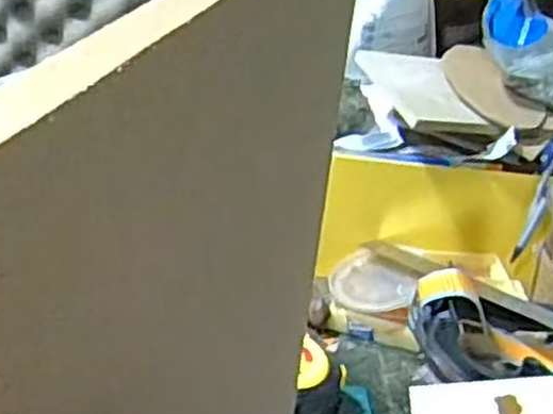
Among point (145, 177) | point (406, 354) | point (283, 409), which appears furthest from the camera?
point (406, 354)

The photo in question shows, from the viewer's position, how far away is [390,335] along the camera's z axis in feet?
2.022

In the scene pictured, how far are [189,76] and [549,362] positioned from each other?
1.079 ft

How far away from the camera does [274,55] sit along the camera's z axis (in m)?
0.389

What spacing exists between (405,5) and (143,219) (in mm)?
340

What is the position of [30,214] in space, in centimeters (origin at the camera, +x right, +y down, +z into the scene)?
(-12.6, 0.4, 43.0)

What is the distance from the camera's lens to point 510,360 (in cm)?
57.9

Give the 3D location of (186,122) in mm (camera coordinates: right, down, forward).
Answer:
(-44, -41, 414)

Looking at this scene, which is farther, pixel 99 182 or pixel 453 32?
pixel 453 32

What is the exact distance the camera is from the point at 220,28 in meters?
0.391

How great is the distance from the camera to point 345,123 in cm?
64.7

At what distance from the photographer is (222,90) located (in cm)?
40.5

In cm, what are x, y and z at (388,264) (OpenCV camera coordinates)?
(8.7, 4.5, 64.5)

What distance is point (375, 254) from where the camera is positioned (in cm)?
65.8

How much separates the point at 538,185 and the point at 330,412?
244 mm

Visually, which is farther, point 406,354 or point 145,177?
point 406,354

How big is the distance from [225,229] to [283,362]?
0.274 ft

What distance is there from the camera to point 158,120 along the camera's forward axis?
1.365 ft

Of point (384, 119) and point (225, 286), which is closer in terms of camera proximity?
point (225, 286)

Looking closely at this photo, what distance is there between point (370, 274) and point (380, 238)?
3.8 cm

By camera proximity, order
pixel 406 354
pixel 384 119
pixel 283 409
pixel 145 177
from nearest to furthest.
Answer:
pixel 145 177 < pixel 283 409 < pixel 406 354 < pixel 384 119

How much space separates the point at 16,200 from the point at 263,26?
0.508ft

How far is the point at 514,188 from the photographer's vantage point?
63.8 centimetres
